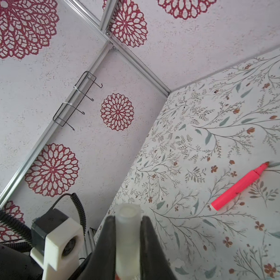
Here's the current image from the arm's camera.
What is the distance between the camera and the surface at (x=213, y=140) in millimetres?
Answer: 411 mm
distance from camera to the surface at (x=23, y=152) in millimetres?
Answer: 585 mm
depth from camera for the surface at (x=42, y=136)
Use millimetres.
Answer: 588 mm
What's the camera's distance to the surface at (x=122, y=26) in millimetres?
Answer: 642 mm
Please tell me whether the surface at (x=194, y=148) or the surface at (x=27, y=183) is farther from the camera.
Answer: the surface at (x=27, y=183)
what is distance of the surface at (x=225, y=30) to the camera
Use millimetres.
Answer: 472 mm
